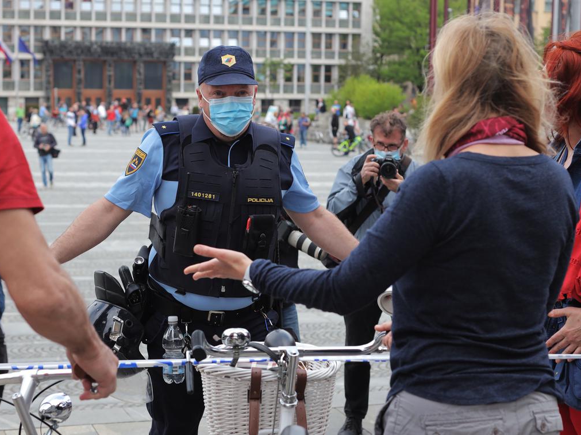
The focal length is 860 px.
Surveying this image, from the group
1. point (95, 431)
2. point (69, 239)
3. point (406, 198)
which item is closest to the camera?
point (406, 198)

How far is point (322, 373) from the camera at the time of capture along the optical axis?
8.76 feet

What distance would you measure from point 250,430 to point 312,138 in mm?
44986

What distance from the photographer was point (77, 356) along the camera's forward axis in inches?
82.7

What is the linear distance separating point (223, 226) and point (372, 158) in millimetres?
2026

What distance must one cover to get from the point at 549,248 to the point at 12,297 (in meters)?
1.29

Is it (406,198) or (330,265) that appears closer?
(406,198)

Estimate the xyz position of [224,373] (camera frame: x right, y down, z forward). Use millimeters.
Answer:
(-202, 476, 2606)

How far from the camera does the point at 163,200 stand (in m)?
3.55

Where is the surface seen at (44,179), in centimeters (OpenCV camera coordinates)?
(-595, -91, 2057)

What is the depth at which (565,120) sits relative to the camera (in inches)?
124

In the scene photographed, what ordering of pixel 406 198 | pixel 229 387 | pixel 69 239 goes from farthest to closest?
1. pixel 69 239
2. pixel 229 387
3. pixel 406 198

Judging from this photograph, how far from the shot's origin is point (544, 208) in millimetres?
2100

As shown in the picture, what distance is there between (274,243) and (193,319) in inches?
18.3

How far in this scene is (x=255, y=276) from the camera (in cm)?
222

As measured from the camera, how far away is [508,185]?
80.9 inches

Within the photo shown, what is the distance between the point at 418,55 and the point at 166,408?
249 feet

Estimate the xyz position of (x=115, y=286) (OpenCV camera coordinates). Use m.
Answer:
(-0.71, 0.28, 3.44)

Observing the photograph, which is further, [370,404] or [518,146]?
[370,404]

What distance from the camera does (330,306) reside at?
2.13 meters

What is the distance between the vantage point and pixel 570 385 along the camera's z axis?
2.97m

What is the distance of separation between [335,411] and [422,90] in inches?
135

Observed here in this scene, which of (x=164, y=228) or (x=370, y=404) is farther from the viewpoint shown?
(x=370, y=404)
